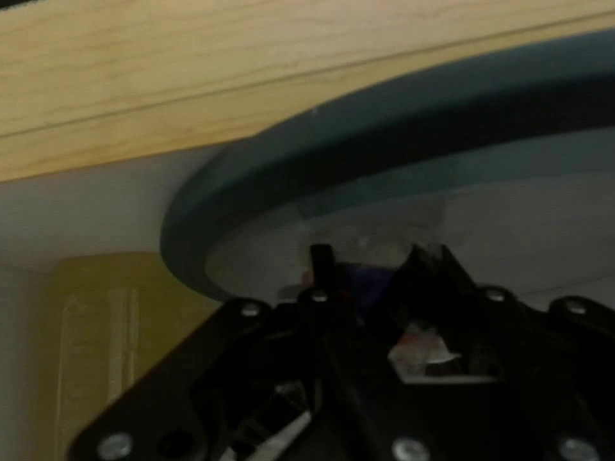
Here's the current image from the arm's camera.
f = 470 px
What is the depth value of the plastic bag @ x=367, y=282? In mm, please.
Around 161 mm
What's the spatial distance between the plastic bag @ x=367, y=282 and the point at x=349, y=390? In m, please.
Around 0.078 m
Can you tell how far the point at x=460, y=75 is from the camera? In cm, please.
Around 10.3 cm
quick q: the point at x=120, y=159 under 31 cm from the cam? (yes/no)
Yes
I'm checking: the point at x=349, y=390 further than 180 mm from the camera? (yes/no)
No
